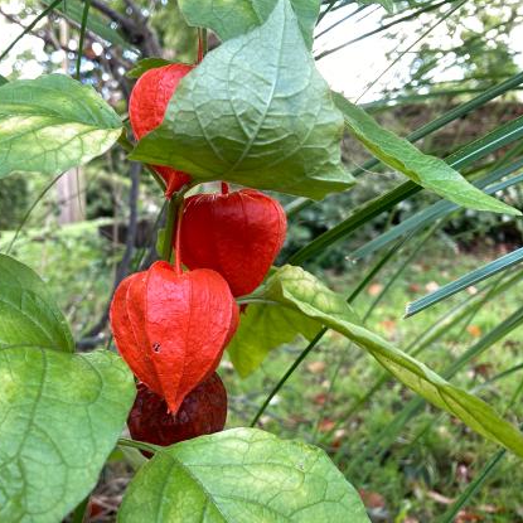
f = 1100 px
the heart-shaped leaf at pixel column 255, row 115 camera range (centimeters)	38.0
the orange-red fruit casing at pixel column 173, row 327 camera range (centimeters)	41.4
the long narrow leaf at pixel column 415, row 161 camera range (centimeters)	40.6
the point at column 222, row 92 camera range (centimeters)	37.6
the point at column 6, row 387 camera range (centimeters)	38.6
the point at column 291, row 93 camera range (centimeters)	37.8
